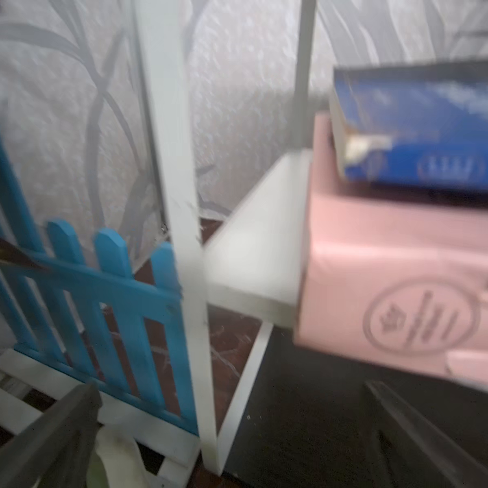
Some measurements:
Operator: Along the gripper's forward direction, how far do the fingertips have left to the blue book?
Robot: about 0.019 m
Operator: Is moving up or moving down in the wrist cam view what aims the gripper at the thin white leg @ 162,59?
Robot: up
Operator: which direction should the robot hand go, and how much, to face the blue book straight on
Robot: right by 0.055 m and up by 0.074 m
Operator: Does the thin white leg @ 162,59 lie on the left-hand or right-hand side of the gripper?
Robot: left
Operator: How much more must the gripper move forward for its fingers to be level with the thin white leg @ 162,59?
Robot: about 0.022 m
